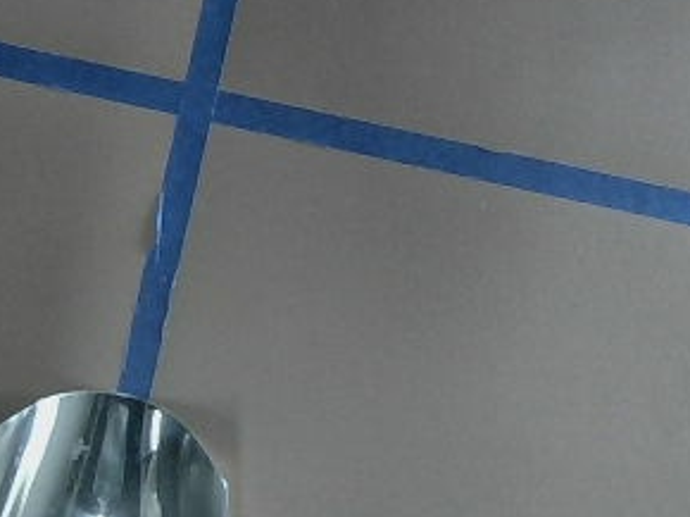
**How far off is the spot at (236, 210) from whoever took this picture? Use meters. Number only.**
0.328

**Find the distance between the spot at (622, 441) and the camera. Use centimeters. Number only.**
34.5

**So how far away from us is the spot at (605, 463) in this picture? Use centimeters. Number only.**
34.5

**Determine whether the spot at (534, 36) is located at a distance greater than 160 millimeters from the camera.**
yes

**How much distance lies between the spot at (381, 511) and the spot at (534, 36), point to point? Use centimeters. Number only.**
15.0

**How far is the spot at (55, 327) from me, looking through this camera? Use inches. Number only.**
12.8

